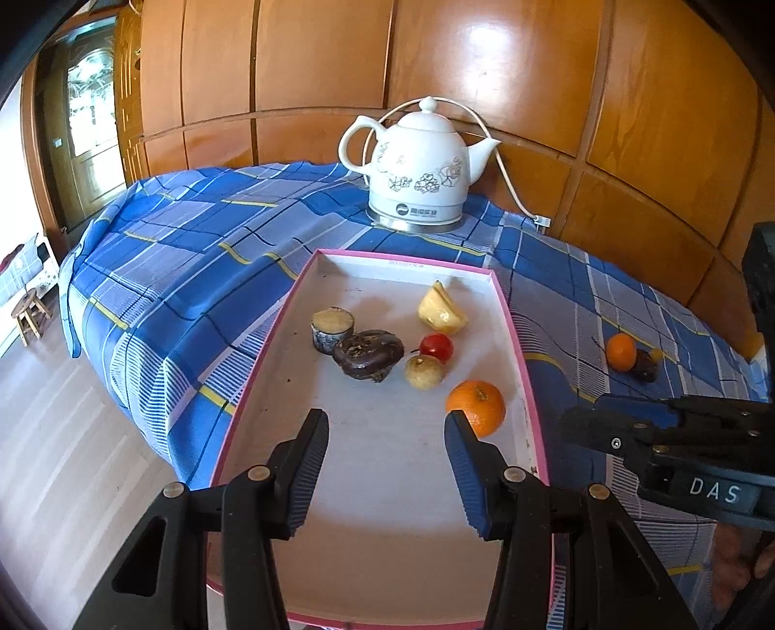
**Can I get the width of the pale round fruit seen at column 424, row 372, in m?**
0.028 m

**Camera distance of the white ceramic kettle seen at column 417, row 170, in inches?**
13.6 in

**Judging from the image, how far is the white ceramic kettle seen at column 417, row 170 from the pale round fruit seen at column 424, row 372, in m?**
0.282 m

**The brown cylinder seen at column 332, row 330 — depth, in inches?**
8.7 in

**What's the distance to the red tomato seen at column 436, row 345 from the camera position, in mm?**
224 mm

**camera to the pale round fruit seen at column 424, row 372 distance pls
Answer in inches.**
8.0 in

